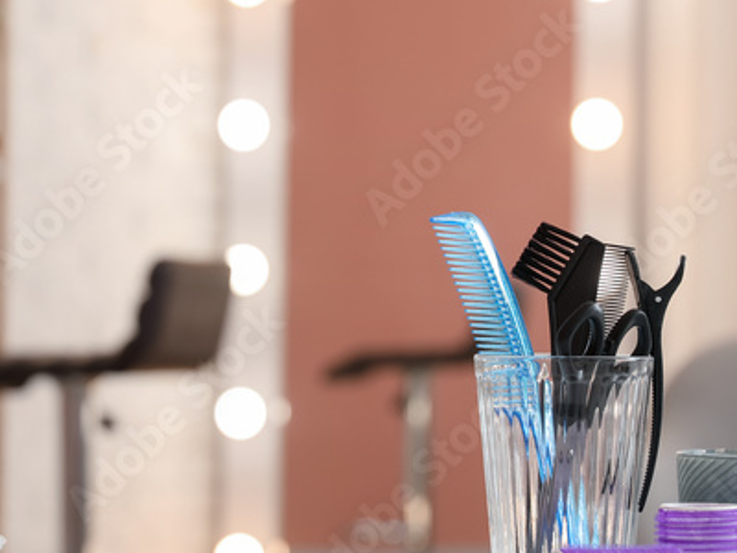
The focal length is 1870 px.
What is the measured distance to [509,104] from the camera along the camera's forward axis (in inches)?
169

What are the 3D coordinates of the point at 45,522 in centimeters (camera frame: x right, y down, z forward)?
(-75, 57, 432)

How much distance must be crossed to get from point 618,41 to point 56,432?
157cm

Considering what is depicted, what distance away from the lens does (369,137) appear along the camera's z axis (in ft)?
14.2

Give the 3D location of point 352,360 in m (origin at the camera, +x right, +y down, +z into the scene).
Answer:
(-0.03, 0.17, 3.87)

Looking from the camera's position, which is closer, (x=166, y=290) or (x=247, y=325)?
(x=166, y=290)

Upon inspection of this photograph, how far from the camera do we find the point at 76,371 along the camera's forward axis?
3338 millimetres

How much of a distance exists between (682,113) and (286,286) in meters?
0.99

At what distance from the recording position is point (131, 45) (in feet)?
14.5

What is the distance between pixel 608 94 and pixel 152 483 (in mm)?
1400

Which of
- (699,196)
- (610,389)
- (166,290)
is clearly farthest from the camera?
(699,196)

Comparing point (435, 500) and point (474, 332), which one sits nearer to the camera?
point (474, 332)

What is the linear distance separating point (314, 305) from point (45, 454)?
0.71 m

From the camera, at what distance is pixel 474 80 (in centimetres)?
431

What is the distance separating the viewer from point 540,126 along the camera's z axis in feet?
14.0

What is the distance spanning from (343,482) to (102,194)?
0.88 meters

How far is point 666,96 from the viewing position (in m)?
4.21

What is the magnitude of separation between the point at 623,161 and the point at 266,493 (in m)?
1.12

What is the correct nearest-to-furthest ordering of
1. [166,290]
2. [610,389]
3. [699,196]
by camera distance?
[610,389], [166,290], [699,196]

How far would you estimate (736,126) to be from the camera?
3892 millimetres

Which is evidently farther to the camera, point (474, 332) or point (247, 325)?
point (247, 325)

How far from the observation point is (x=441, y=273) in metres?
4.30

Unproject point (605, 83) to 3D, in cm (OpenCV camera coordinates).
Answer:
(54, -44, 424)
